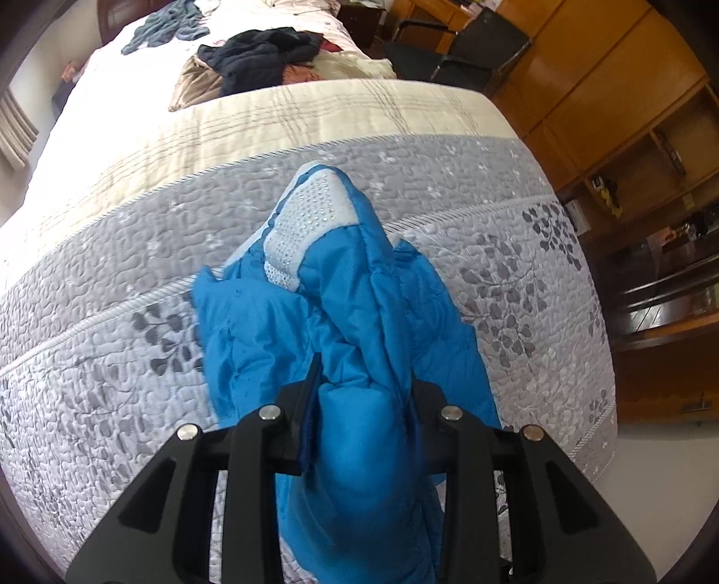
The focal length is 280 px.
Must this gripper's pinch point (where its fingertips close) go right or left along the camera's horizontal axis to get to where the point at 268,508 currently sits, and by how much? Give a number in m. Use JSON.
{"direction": "left", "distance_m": 0.021}

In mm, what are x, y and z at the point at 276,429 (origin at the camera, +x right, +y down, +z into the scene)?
(-25, 39, 71)

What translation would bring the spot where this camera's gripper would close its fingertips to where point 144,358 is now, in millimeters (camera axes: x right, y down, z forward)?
(-271, 44, 128)

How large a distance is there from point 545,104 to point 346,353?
5.382 feet

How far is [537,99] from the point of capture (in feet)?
3.173

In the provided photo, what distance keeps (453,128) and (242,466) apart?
0.594 meters

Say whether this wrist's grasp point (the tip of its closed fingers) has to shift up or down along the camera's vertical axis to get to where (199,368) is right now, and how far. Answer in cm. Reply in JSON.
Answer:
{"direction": "down", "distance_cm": 5.0}

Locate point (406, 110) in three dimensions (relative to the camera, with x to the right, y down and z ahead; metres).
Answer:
(0.086, -0.358, 0.443)

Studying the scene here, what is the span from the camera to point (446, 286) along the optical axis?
369 mm

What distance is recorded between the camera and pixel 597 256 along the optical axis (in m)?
1.179

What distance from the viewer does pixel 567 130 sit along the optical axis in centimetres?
90.4

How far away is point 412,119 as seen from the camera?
0.440 m

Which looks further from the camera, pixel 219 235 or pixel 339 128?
pixel 339 128

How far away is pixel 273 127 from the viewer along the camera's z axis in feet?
1.219

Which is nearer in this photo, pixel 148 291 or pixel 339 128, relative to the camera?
pixel 148 291

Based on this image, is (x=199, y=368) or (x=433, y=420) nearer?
(x=433, y=420)

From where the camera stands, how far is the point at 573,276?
0.445 m

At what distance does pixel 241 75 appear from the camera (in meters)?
0.384

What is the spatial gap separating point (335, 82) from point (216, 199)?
1.119ft

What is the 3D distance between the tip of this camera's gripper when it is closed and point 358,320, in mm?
36

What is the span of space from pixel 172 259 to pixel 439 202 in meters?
0.391

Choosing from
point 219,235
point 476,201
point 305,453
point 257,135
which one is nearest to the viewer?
point 305,453

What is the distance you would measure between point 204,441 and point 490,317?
0.391 meters

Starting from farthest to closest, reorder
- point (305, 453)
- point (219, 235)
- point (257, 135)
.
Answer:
point (257, 135) > point (219, 235) > point (305, 453)

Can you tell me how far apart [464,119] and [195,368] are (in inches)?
25.94

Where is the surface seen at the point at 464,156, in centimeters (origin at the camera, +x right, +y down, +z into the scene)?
(19.2, -25.9, 44.2)

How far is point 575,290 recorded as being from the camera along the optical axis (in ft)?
1.440
